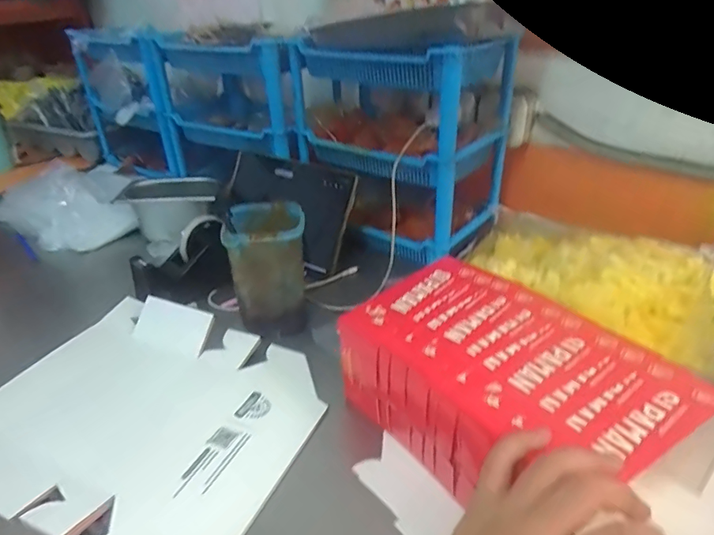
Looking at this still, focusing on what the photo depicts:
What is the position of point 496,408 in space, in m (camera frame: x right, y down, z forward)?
(0.105, 0.107, 0.364)

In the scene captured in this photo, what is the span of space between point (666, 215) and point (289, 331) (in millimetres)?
593

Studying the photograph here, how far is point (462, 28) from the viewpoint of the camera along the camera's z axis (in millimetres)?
545

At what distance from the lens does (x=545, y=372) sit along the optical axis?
0.392 metres

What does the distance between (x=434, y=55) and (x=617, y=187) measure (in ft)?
1.267

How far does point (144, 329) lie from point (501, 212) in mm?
571

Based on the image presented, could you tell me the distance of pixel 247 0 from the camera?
926mm

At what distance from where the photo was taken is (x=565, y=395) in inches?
14.56

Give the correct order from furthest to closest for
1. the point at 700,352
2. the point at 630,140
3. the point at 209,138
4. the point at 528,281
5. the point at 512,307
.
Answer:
the point at 209,138 → the point at 630,140 → the point at 528,281 → the point at 700,352 → the point at 512,307

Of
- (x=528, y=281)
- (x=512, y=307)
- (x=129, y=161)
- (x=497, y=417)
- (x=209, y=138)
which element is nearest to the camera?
(x=497, y=417)

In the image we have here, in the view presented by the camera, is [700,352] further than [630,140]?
No

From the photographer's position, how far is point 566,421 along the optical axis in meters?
0.349

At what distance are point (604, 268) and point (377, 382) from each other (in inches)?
13.25

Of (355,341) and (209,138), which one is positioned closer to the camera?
(355,341)

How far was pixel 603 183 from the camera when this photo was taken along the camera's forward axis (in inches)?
30.09

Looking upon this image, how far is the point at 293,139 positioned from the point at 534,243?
1.384ft

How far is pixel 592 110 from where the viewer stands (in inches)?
28.70

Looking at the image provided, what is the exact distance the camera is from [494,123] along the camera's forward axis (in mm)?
741

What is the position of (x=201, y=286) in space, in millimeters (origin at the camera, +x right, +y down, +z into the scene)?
(-225, 27, 692)

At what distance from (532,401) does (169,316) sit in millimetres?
445

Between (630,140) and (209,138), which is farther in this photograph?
(209,138)

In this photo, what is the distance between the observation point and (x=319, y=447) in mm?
472

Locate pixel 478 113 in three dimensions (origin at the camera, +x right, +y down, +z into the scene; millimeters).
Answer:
(196, -250, 781)
